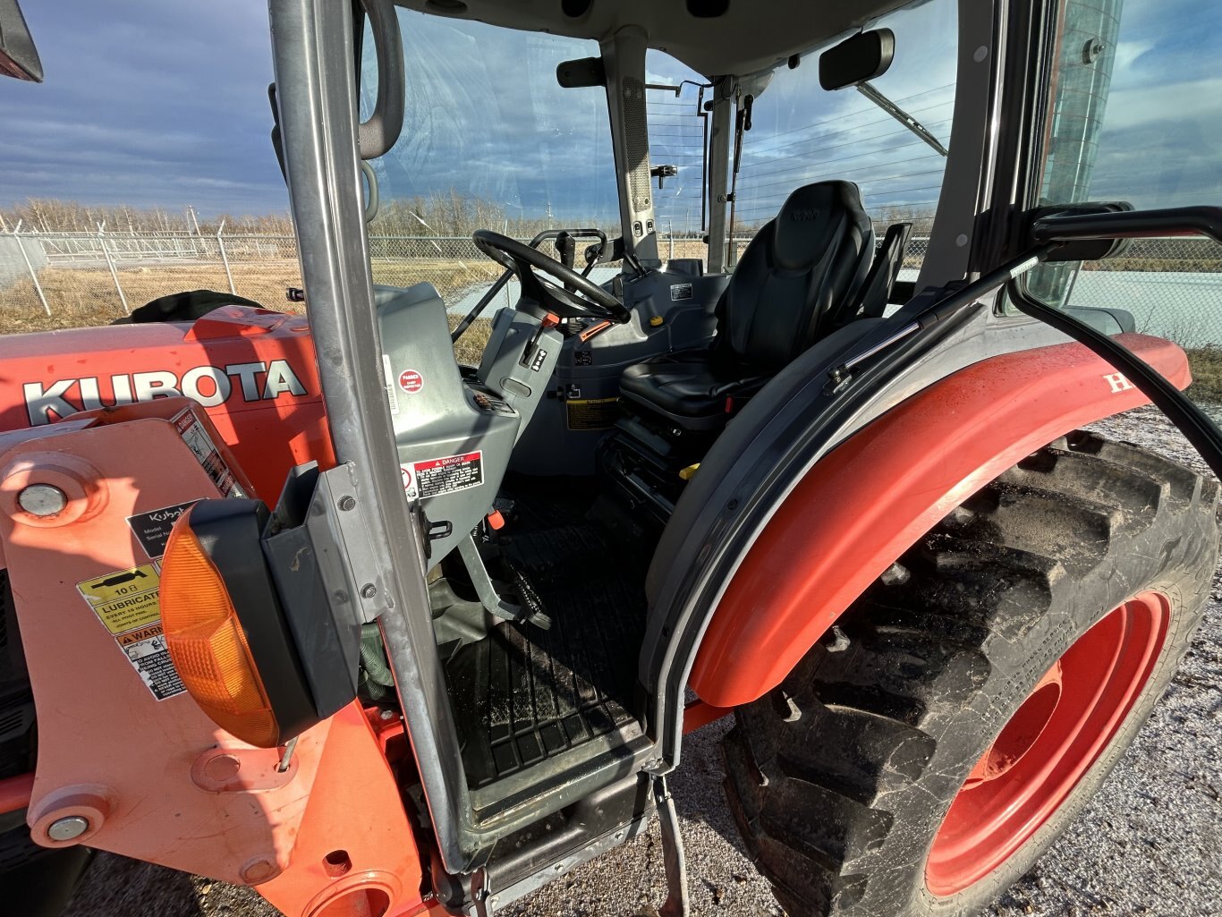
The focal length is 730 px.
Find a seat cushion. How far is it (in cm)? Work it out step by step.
Position in the image: (688, 386)
Edges: (620, 384), (759, 386)
Apparent span = sqrt((759 - 620)**2 + (386 - 384)**2) = 139 px
Physical span ~ 32.7 cm
Depth = focal length * physical span / apparent span = 730 * 32.7 / 139 = 171.7 cm
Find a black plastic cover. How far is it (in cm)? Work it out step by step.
Position in the image: (312, 597)
Edges: (290, 472), (336, 709)
Apparent span = sqrt((336 - 290)**2 + (709 - 472)**2) = 241 px
Physical span ~ 19.3 cm
Depth = focal length * physical span / apparent span = 730 * 19.3 / 241 = 58.5 cm
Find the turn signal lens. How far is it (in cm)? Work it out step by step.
Position in the image: (210, 642)
Edges: (173, 524), (254, 744)
Apparent span = sqrt((254 - 173)**2 + (744 - 524)**2) = 234 px
Physical span ~ 17.8 cm
Depth = focal length * physical span / apparent span = 730 * 17.8 / 234 = 55.5 cm
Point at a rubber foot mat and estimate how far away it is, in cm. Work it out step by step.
Position in the image: (554, 663)
Edges: (476, 787), (607, 546)
Apparent span = sqrt((607 - 476)**2 + (787 - 546)**2) = 274 px
Physical span ~ 42.0 cm
Depth = focal length * physical span / apparent span = 730 * 42.0 / 274 = 111.9 cm
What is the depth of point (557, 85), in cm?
187.2
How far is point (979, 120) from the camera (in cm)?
77.1
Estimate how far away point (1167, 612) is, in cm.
107.6
